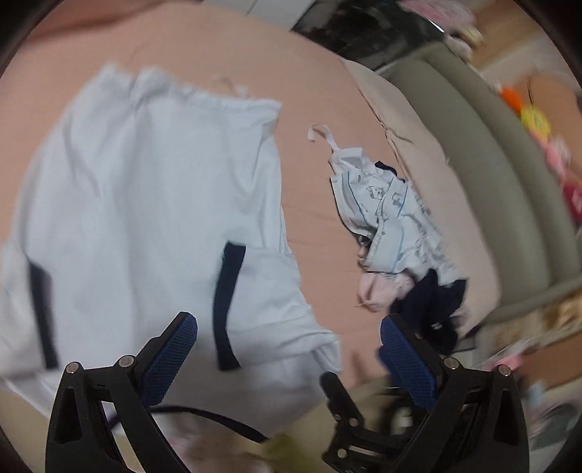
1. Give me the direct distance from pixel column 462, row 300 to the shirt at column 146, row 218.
53.0 centimeters.
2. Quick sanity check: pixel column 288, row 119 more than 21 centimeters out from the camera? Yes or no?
Yes.
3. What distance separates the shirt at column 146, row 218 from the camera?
17.1 centimeters.
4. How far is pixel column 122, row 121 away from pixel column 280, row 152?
23.4 centimeters.
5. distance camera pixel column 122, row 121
18.4 centimeters.
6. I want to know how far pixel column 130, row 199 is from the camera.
16.1 centimeters.
